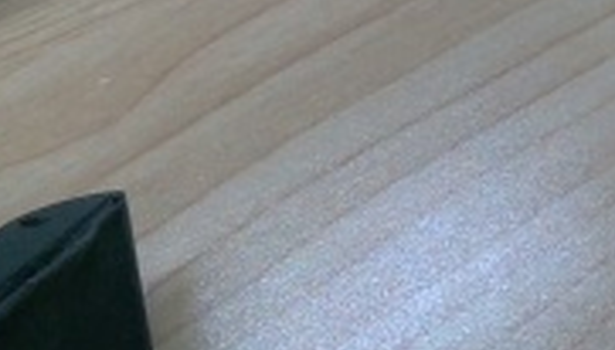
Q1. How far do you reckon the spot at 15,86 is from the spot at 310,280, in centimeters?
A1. 5.7 centimeters

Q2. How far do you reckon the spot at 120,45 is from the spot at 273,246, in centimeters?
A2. 4.3 centimeters

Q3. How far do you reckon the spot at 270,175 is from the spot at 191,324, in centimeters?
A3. 2.4 centimeters

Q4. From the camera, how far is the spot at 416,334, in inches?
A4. 3.8 inches

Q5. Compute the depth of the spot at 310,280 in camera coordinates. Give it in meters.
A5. 0.102 meters

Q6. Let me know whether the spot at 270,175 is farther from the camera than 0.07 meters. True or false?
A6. True

